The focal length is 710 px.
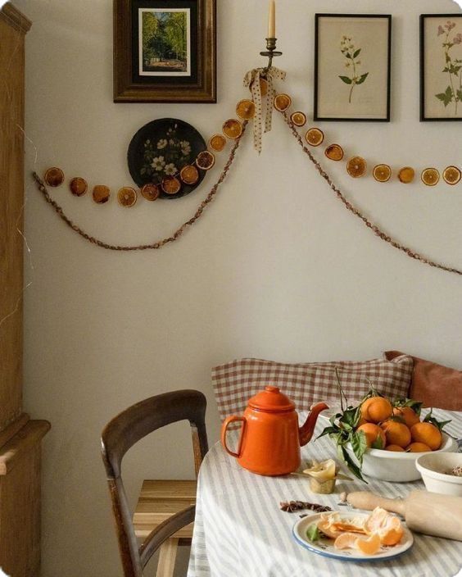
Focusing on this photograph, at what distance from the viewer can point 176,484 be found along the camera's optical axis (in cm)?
254

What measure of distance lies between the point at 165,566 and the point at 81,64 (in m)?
1.71

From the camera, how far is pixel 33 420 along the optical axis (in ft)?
8.52

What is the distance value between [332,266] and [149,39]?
1045 millimetres

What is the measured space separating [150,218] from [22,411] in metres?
0.84

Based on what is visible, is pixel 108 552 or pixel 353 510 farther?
pixel 108 552

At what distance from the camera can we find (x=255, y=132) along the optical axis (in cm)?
247

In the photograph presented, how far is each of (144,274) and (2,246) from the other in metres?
0.52

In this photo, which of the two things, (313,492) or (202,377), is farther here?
(202,377)

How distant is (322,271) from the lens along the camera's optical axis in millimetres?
2602

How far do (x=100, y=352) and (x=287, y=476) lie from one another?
1.24 m

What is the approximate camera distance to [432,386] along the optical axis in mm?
2434

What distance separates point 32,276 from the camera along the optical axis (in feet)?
8.45

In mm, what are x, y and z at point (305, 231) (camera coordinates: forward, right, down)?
(2590, 270, -208)

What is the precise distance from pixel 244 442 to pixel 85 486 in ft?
4.22

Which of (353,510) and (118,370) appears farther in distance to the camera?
(118,370)

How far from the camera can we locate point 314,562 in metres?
1.14

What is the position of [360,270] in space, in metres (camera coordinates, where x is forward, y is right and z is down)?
(2.60, 0.48, -0.06)

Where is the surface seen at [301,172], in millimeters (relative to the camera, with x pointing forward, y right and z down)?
(2572, 257, -420)

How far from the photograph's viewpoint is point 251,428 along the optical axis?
60.2 inches

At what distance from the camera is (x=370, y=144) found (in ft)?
8.43
